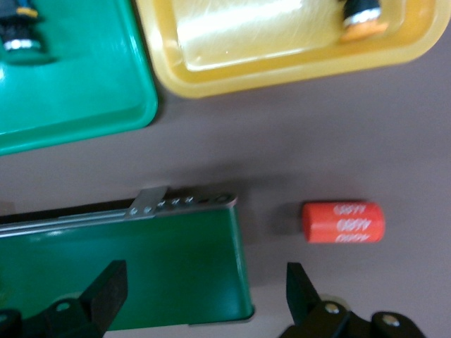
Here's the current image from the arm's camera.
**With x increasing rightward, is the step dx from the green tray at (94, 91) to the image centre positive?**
Yes.

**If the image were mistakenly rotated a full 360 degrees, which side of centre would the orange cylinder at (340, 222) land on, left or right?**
Right.

